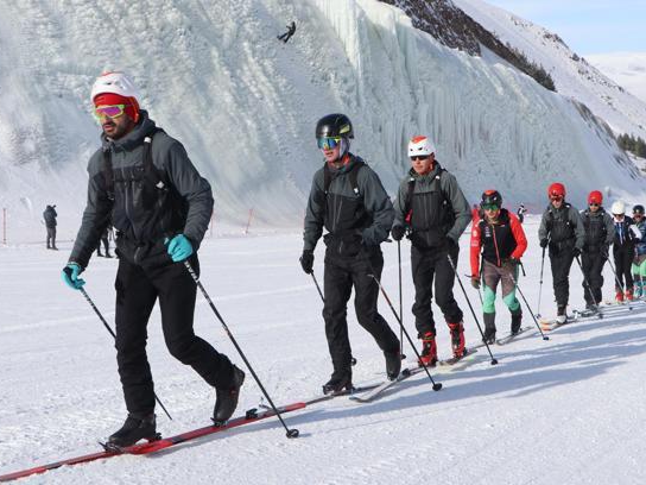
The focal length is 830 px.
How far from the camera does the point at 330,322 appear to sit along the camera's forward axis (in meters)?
6.39

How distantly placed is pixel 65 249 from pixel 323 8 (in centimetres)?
2663

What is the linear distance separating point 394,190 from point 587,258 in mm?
30970

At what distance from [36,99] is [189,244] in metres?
33.0

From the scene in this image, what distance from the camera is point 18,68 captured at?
3530 centimetres

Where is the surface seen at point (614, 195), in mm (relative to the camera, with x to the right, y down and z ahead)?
(22331, -3594, 64277)

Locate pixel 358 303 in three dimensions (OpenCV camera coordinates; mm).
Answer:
(269, 471, 6430)

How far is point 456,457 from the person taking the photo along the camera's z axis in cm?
488

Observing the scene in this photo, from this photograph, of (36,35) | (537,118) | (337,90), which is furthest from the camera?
(537,118)

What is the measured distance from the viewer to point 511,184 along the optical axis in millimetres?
53386

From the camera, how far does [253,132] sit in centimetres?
3983

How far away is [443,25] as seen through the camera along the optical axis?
223ft

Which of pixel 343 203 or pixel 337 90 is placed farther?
pixel 337 90

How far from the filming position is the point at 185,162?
4.76m

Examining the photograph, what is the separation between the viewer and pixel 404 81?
159 ft

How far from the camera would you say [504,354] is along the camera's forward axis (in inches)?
343

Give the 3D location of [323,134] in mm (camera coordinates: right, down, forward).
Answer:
(4, -794, 6172)

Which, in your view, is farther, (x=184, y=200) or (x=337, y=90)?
(x=337, y=90)

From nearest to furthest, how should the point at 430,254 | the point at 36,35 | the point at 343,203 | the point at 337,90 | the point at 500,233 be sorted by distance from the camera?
the point at 343,203 → the point at 430,254 → the point at 500,233 → the point at 36,35 → the point at 337,90

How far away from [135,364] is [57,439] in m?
0.90

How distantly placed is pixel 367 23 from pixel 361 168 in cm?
4276

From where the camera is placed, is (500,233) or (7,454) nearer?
(7,454)

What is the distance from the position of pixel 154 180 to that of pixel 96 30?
118 feet
